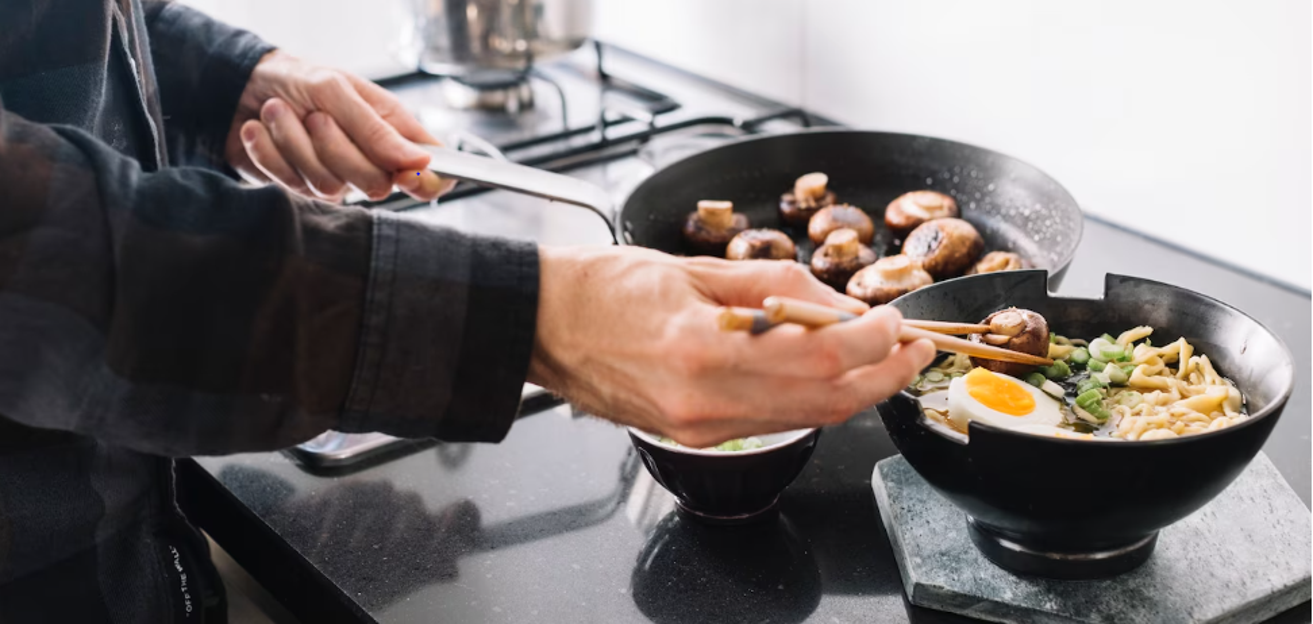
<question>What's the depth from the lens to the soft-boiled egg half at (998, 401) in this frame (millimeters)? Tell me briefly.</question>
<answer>899 millimeters, roughly.</answer>
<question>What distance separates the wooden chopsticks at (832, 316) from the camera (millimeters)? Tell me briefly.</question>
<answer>766 millimeters.</answer>
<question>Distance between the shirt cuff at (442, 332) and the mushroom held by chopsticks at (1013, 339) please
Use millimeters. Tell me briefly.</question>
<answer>Somewhere around 301 millimeters.</answer>
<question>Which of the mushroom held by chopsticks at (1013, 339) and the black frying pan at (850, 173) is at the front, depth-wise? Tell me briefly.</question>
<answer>the mushroom held by chopsticks</answer>
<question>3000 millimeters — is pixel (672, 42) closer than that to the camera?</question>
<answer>Yes.</answer>
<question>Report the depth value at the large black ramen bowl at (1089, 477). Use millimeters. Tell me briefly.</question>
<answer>Roughly 800 millimeters.</answer>
